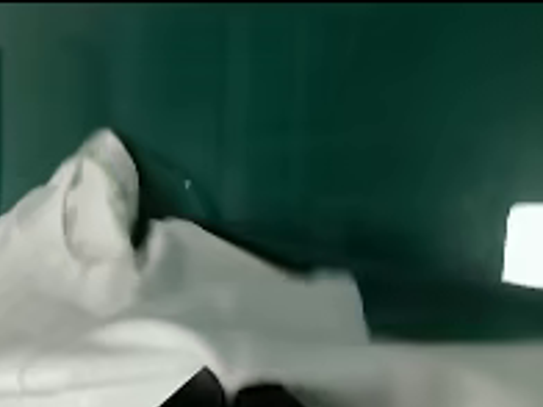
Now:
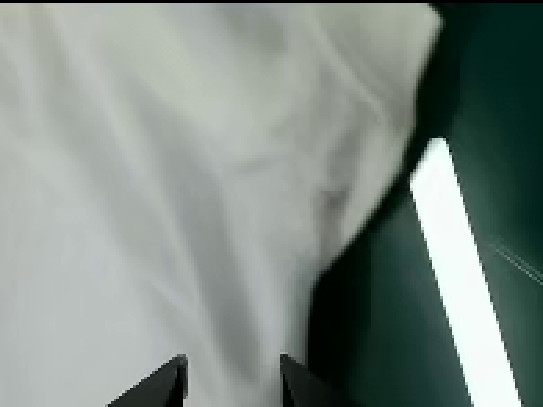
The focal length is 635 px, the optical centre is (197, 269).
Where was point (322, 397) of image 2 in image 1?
on the gripper
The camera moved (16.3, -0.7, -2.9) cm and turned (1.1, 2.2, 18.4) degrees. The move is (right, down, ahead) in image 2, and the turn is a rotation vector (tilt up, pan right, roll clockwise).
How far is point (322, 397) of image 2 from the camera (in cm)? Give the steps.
Same point in image 1: it moves with the camera, so can't triangulate
Depth by eye ≈ 13.4 cm
